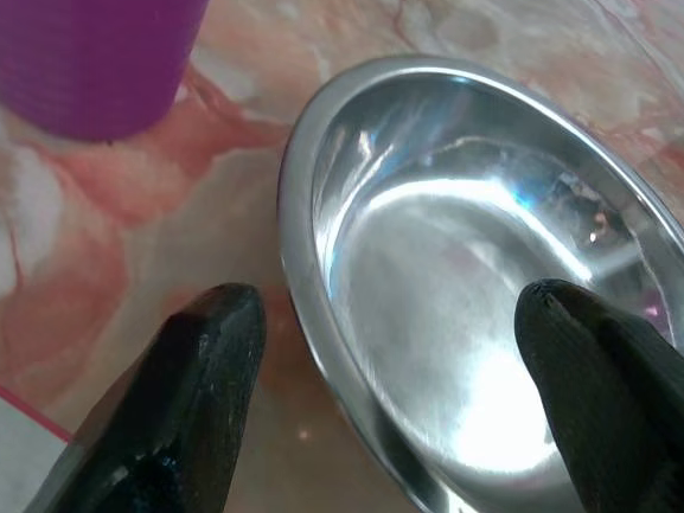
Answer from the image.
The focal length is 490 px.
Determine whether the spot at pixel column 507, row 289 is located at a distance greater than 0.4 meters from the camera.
No
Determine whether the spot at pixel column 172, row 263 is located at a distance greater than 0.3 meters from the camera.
No
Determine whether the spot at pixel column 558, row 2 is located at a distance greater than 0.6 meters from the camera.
No
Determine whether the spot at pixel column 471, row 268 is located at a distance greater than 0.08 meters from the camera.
Yes
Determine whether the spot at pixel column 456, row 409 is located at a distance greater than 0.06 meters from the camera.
Yes
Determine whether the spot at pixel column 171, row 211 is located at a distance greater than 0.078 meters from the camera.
Yes
